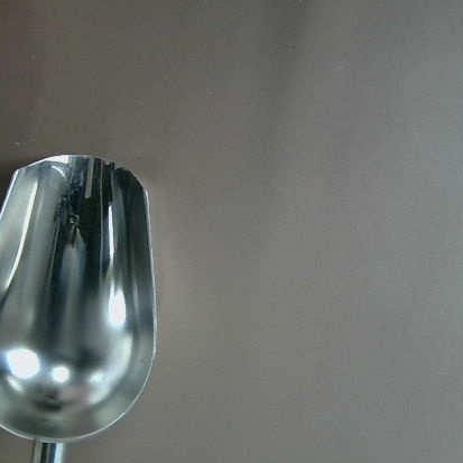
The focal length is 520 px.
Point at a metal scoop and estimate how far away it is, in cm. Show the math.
Pixel: (61, 331)
Edge pixels: (33, 442), (104, 160)
Size in the image = sqrt((104 - 33)^2 + (442 - 160)^2) = 291 px
Real size ≈ 14.9 cm
Depth = focal length * real size / size in the image = 520 * 14.9 / 291 = 26.6 cm
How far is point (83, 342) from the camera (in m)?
0.28
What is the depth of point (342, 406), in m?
0.32
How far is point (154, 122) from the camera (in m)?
0.29
